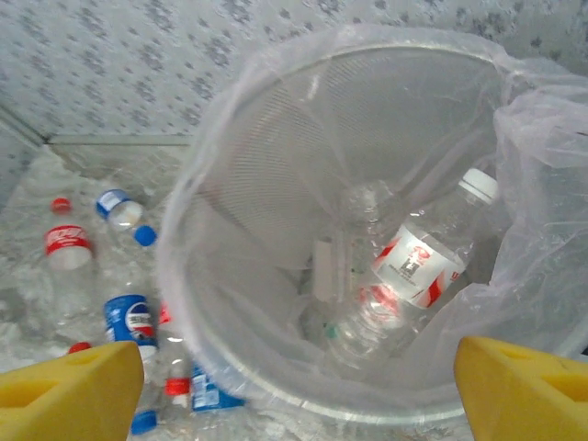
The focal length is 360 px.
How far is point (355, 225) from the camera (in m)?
0.427
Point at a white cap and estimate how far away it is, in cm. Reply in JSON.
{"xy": [482, 186], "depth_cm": 28.8}
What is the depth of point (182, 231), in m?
0.230
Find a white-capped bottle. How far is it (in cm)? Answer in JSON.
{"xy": [427, 254], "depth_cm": 29.3}
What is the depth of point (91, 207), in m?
0.666
